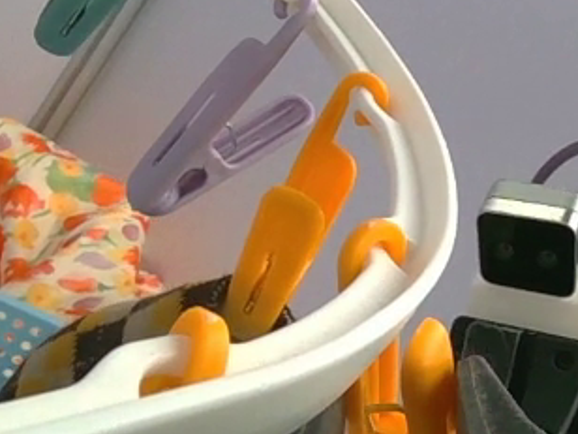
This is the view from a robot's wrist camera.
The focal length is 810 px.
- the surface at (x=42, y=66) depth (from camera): 97.0 cm
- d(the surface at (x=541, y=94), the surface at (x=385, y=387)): 73.0 cm
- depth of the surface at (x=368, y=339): 11.8 cm
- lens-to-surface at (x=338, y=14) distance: 21.8 cm
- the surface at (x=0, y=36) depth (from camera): 88.4 cm
